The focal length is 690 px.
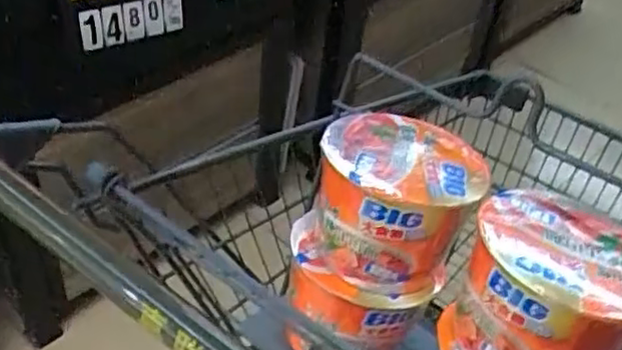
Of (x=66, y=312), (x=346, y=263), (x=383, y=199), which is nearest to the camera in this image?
(x=383, y=199)

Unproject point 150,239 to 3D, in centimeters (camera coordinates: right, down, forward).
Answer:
(-13.5, 5.4, 58.0)

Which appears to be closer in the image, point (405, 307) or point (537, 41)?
point (405, 307)

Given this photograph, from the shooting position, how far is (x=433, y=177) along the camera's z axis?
0.584 meters

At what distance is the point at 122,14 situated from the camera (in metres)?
1.007

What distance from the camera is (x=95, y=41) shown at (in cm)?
101.5

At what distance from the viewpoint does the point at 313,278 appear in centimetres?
61.3

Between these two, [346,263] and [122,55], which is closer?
[346,263]

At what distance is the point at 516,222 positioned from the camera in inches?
21.43

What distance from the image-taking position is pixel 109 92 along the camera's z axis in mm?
1071

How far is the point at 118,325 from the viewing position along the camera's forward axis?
1490 mm

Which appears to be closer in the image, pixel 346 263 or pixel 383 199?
pixel 383 199

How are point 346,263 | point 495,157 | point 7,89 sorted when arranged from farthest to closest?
1. point 495,157
2. point 7,89
3. point 346,263

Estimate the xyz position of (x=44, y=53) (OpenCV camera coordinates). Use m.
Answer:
(-0.401, -0.183, 1.035)

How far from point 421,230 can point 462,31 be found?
5.515ft

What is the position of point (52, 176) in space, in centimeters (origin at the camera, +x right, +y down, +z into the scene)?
(-20.9, 0.1, 55.4)

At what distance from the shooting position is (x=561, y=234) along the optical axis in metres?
0.551

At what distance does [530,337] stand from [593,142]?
600 mm

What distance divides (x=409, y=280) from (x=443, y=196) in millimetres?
96

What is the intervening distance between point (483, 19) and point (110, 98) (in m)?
1.421

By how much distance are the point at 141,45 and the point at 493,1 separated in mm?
1375

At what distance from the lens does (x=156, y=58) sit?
41.64 inches

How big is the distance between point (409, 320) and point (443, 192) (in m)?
0.124
